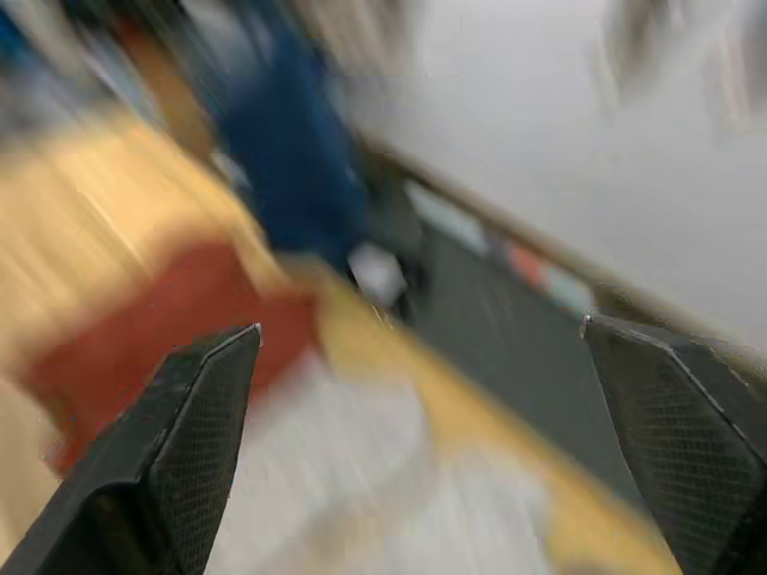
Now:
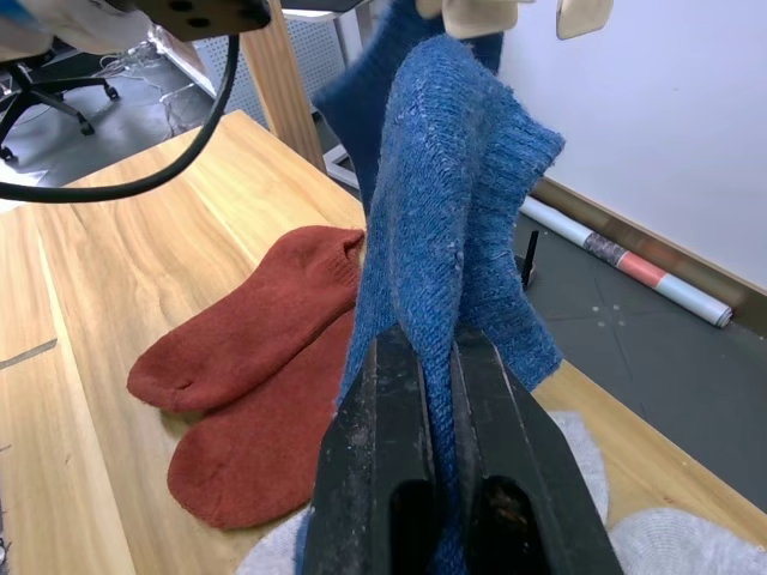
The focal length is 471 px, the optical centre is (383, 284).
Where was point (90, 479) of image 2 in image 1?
out of view
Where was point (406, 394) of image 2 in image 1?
on the gripper
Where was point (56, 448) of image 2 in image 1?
out of view
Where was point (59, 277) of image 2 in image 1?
out of view
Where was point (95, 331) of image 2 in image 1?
out of view
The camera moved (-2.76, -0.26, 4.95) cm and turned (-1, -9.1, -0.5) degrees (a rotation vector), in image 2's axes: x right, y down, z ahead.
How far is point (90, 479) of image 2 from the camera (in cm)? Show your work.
In image 1: out of view, so can't triangulate
Estimated depth ≈ 25.8 cm
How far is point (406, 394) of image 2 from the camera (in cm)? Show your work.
In image 1: it moves with the camera, so can't triangulate
Estimated depth ≈ 6.9 cm
